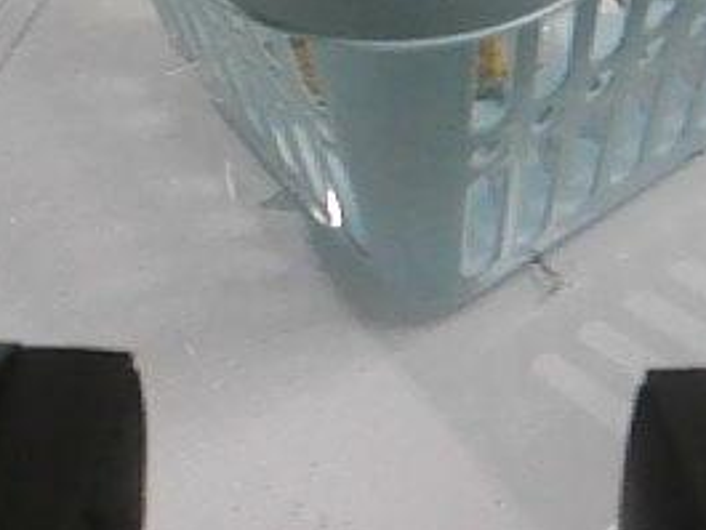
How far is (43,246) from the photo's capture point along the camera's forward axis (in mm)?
451

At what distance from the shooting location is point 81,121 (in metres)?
0.481

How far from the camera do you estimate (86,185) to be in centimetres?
46.5

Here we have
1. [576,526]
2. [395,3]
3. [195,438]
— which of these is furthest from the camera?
[195,438]

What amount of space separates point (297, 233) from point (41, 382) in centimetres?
33.3

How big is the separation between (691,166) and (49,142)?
9.01 inches

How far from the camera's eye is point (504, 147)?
13.56 inches

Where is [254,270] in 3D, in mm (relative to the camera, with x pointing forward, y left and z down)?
(437, 33, 2)

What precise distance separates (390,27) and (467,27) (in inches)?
0.62

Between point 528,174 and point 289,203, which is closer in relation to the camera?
point 528,174

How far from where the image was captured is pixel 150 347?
0.426 metres

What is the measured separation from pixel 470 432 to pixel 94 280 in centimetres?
13.7

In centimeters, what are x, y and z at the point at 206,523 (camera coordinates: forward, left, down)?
(39.2, 4.2, 7.5)

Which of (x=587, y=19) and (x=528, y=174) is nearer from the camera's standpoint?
(x=587, y=19)

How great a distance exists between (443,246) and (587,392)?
0.222 ft

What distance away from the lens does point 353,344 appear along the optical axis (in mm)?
419

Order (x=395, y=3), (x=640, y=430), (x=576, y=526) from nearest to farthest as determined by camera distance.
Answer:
1. (x=640, y=430)
2. (x=395, y=3)
3. (x=576, y=526)

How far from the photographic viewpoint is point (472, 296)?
16.54 inches

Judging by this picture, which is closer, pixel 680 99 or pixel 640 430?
pixel 640 430

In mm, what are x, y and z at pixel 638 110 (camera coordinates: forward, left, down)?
(381, -84, -45)

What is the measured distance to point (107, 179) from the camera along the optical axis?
46.5cm

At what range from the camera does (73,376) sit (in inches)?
4.41

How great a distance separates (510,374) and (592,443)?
0.108 ft
